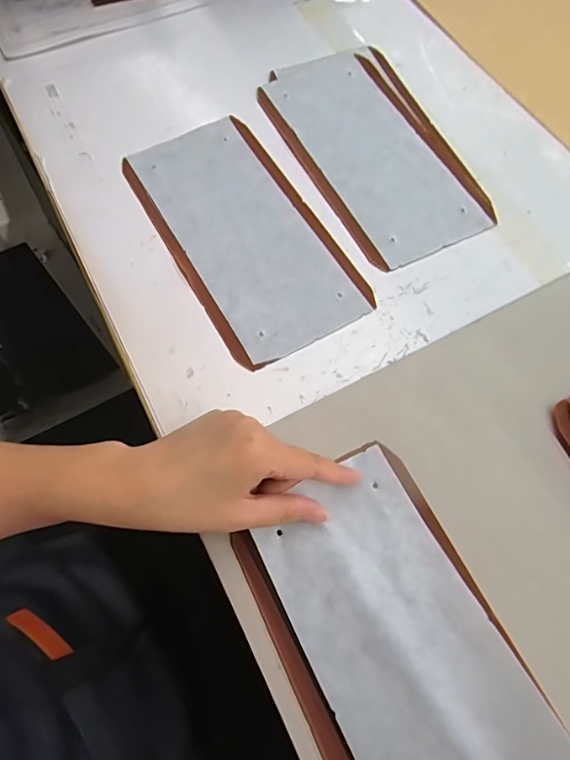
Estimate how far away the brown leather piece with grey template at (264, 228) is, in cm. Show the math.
Endpoints: (187, 132), (315, 341)
Actual span: about 21.4 cm
Apparent span = sqrt((315 - 187)^2 + (341 - 132)^2) = 245 px
Focal length: about 480 px
Depth = focal length * actual span / apparent span = 480 * 21.4 / 245 = 41.9 cm
